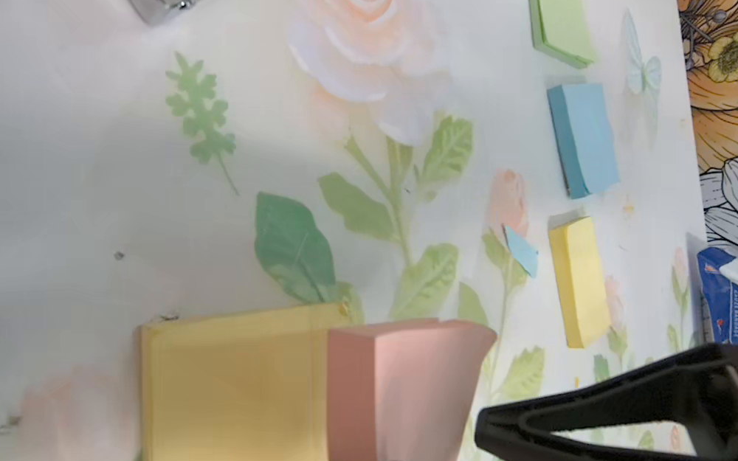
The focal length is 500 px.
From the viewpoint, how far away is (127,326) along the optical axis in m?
0.149

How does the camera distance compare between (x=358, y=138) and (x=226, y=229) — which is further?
(x=358, y=138)

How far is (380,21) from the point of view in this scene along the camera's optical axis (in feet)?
0.790

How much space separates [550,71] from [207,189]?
0.287 meters

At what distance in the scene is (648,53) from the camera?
535 millimetres

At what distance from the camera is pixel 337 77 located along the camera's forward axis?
0.217 m

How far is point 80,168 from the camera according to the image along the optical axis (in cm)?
14.4

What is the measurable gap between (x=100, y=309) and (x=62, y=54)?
0.071 m

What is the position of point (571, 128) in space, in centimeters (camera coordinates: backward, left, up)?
(-35.2, -14.3, 6.8)

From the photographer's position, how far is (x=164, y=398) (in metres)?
0.153

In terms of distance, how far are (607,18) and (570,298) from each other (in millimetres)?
272

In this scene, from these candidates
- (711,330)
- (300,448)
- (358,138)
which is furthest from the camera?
(711,330)

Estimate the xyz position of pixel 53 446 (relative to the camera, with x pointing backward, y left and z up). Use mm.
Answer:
(-134, 85, -54)

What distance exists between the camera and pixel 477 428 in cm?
15.5

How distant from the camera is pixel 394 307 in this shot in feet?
0.751

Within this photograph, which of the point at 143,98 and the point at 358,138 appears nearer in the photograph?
the point at 143,98

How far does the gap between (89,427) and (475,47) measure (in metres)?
0.264

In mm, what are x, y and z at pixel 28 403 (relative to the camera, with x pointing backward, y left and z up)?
(-131, 90, -42)

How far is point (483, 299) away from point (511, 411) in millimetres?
121

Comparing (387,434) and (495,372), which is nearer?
(387,434)

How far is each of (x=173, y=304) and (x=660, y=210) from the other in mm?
500

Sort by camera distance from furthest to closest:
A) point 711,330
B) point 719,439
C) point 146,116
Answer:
point 711,330
point 146,116
point 719,439

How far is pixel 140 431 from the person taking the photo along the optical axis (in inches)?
5.89
